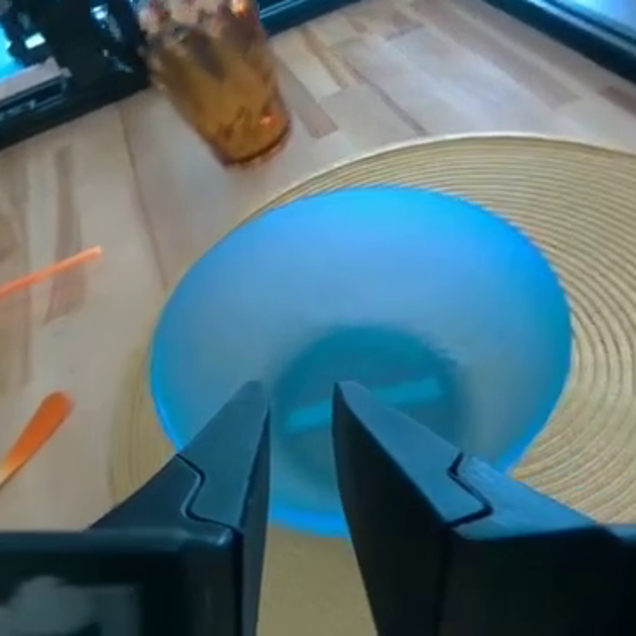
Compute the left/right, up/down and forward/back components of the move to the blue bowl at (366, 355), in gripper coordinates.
Right: 4.7 centimetres, then down: 7.3 centimetres, then forward: 18.6 centimetres
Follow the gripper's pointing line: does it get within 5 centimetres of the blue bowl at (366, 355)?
Nope
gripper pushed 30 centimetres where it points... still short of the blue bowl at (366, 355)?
Nope
